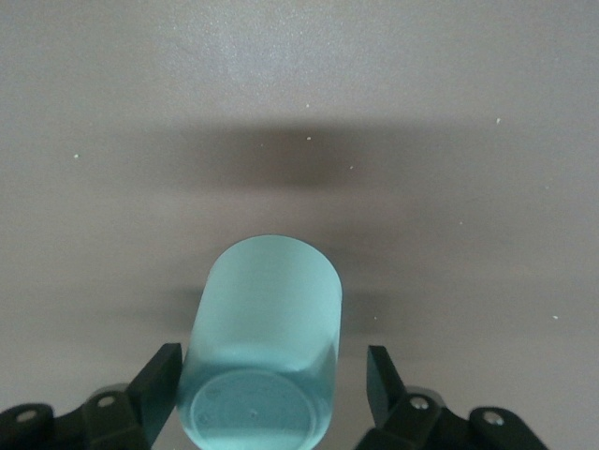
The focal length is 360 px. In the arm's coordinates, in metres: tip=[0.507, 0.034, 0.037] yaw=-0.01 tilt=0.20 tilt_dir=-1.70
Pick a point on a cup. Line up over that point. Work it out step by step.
Cup: pixel (272, 320)
Where the gripper would land: (278, 358)
Error right in the image ≈ 0.001 m
Error up in the image ≈ 0.033 m
Image right, in the arm's axes = (cos(yaw), sin(yaw)) = (cos(-0.01), sin(-0.01)) = (1.000, -0.010)
Image up, in the arm's axes = (-sin(yaw), cos(yaw)) = (0.010, 1.000)
Move = error right · image right + error up · image up = 0.001 · (1.000, -0.010) + 0.033 · (0.010, 1.000) = (0.001, 0.033) m
Target = tip + move = (0.507, 0.034) + (0.001, 0.033) = (0.508, 0.067) m
Distance to move = √(0.001² + 0.033²) = 0.033 m
Lined up before moving (within 0.02 m)? 0.033 ≥ 0.02, so no
